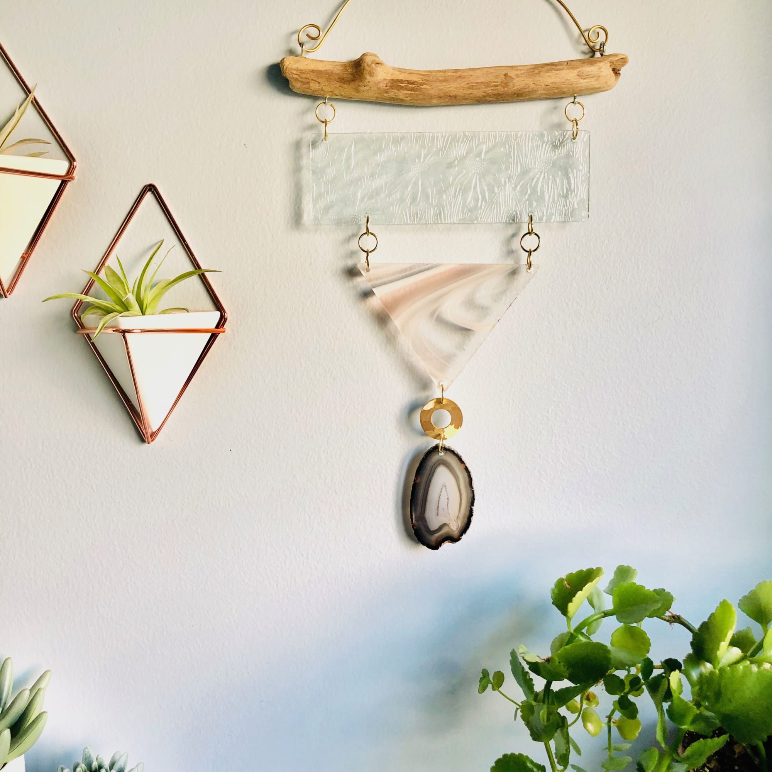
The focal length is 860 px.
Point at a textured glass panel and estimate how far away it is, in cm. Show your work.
Position in the image: (450, 177)
Opposite edges: (311, 180), (589, 175)
Size in pixels = √((589 − 311)² + (180 − 175)²) = 278 px
Real size ≈ 19.8 cm
Distance from the camera = focal length × real size / size in pixels = 860 × 19.8 / 278 = 61.3 cm
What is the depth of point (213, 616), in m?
0.629
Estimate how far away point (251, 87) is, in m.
0.614
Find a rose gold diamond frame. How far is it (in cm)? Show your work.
Position in the image: (86, 332)
Opposite edges: (144, 438), (151, 183)
Size in pixels = √((151 − 144)² + (438 − 183)²) = 255 px
Real size ≈ 18.3 cm
Distance from the camera = focal length × real size / size in pixels = 860 × 18.3 / 255 = 61.7 cm
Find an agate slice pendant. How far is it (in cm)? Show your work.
Position in the image: (441, 481)
Opposite edges: (437, 548), (442, 387)
Size in pixels = √((442 − 437)² + (548 − 387)²) = 161 px
Real size ≈ 11.5 cm
Distance from the camera = focal length × real size / size in pixels = 860 × 11.5 / 161 = 61.4 cm
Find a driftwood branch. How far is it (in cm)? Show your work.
Position in the image: (450, 81)
Opposite edges: (286, 78), (617, 78)
Size in pixels = 617 − 286 = 331 px
Real size ≈ 22.9 cm
Distance from the camera = focal length × real size / size in pixels = 860 × 22.9 / 331 = 59.5 cm
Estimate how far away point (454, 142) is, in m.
0.611
